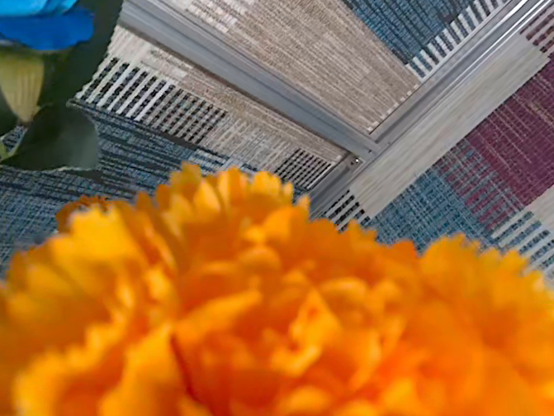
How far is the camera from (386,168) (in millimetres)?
951

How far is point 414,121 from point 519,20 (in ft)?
0.680

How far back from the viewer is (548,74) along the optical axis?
0.832m

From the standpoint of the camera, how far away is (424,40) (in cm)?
80.4

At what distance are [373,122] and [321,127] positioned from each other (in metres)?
0.171

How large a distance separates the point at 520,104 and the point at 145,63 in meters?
0.571

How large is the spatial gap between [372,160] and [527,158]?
0.236 metres

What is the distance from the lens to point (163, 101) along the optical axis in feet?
2.065

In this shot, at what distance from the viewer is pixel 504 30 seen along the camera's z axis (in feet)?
2.810

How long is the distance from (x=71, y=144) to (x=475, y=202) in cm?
78.3

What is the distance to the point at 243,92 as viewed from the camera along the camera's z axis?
69.3 centimetres

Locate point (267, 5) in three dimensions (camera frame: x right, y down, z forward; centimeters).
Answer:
(-1.3, -21.1, 59.4)

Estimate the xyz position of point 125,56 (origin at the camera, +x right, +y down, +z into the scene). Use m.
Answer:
(-0.158, -0.148, 0.549)

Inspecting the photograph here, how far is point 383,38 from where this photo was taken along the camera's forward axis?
0.749 metres

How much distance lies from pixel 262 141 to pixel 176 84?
21.0cm

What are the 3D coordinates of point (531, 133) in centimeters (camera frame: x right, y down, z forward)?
(36.4, -10.6, 83.4)

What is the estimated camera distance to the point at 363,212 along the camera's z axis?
964mm

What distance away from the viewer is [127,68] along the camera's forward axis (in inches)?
22.15
